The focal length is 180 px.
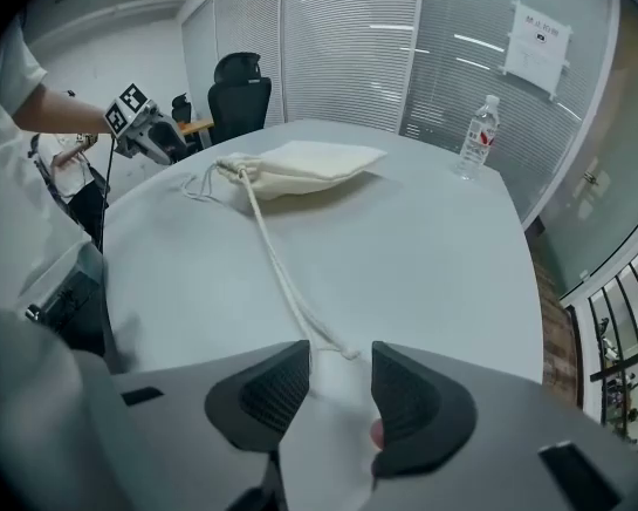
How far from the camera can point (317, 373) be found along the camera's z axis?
4.61 inches

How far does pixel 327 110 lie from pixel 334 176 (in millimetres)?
1421

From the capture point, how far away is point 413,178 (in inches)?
13.01

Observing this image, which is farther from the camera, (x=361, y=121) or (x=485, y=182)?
(x=361, y=121)

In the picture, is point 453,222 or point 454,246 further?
point 453,222

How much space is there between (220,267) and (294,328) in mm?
110

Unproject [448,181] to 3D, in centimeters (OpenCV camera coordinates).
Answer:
(30.6, -18.3, 33.8)

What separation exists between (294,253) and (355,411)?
0.514ft

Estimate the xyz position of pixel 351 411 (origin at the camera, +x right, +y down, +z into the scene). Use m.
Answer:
(0.019, 0.108, 0.097)

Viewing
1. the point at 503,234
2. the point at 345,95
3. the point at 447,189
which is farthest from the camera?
the point at 345,95

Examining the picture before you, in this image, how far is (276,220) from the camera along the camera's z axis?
23.7 cm

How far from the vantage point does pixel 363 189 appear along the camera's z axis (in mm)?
290

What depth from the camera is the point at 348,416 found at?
0.311 ft

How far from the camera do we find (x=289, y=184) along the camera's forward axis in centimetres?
23.4

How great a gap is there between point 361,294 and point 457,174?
0.48 meters

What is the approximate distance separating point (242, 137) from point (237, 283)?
2.248ft

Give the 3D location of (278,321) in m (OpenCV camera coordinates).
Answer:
(-0.036, 0.056, 0.146)

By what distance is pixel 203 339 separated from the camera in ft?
0.45

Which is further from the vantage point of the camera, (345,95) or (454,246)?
(345,95)

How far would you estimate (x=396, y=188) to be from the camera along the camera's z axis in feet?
0.98

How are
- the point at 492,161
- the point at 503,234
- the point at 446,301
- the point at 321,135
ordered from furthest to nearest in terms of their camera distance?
the point at 492,161, the point at 321,135, the point at 503,234, the point at 446,301

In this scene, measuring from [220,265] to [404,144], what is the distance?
66.3 centimetres

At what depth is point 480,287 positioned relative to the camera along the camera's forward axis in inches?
5.97
